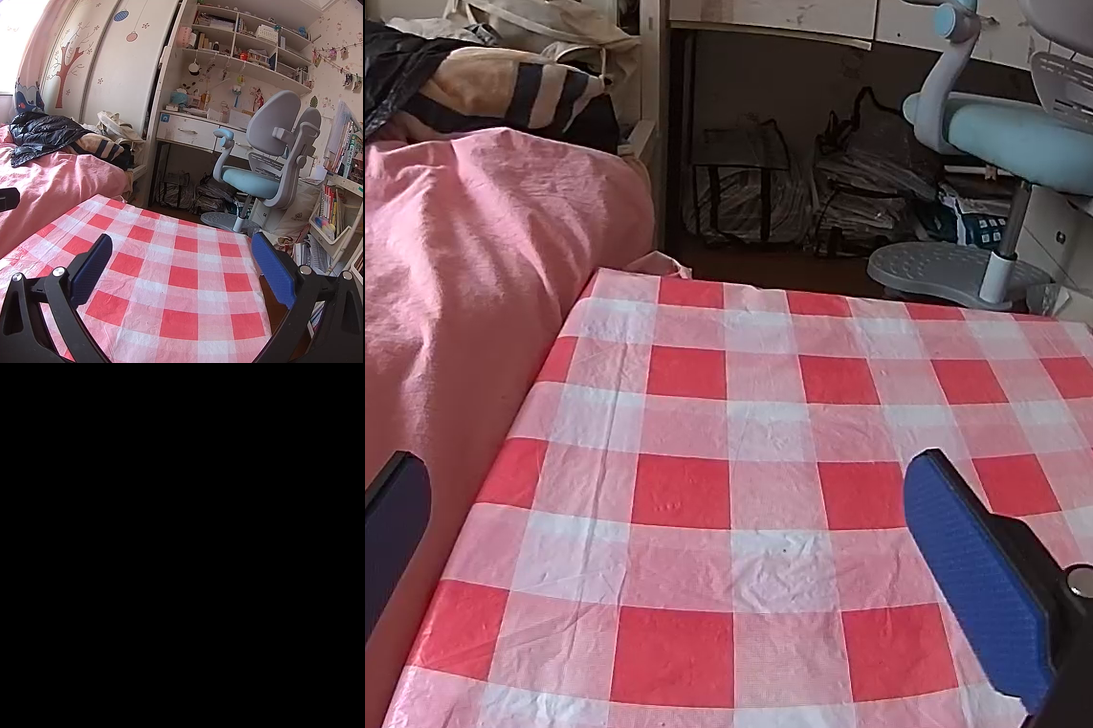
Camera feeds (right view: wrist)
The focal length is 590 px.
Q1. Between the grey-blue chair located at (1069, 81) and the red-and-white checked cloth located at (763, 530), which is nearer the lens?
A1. the red-and-white checked cloth

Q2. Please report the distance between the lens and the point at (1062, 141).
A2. 65.0 cm

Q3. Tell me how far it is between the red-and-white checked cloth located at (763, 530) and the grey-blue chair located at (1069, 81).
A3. 70.7 cm

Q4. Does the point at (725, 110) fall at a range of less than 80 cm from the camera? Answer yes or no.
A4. no

